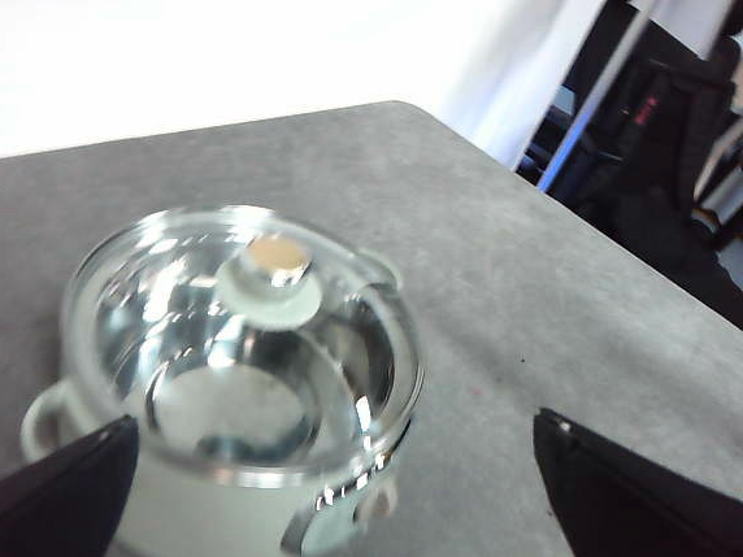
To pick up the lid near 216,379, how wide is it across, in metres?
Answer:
0.237 m.
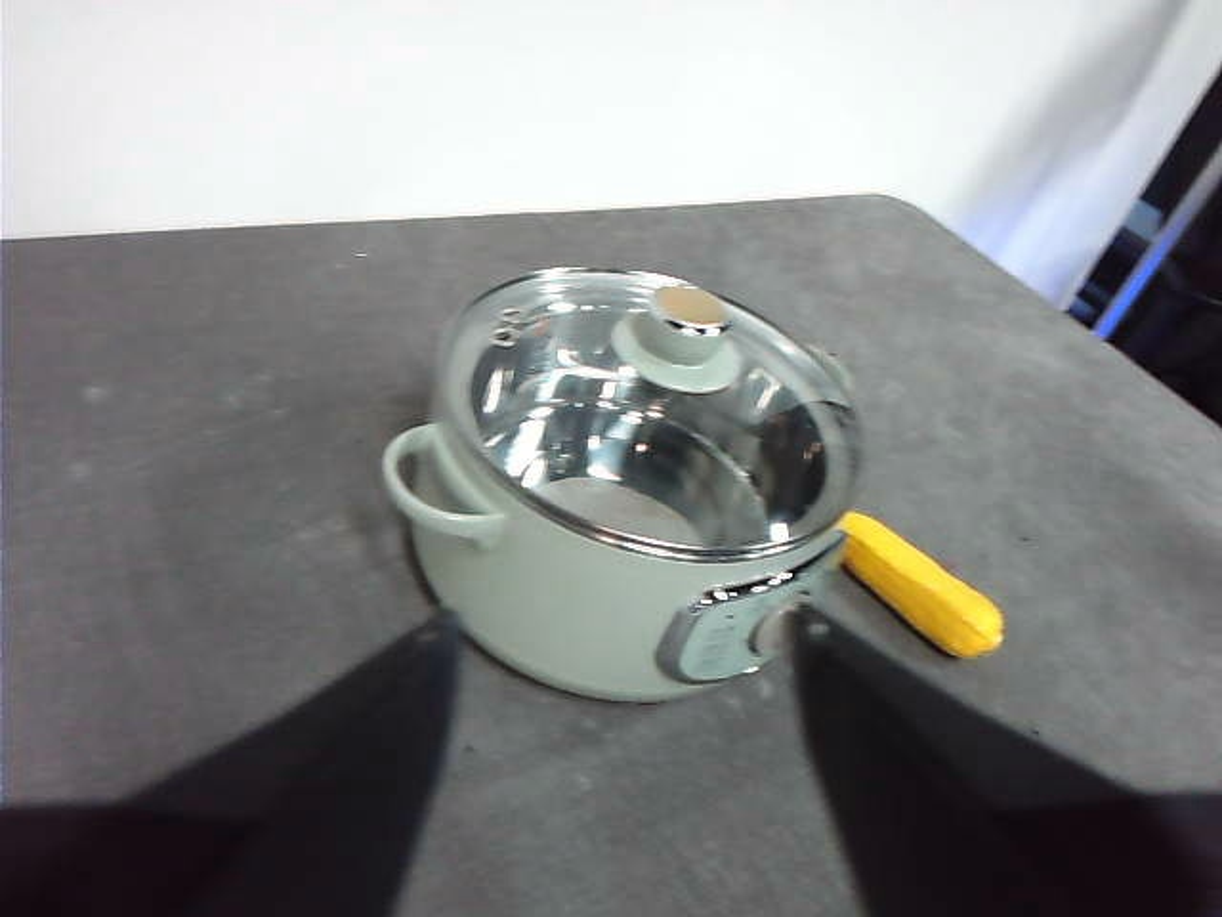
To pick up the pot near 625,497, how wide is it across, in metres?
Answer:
0.217 m.
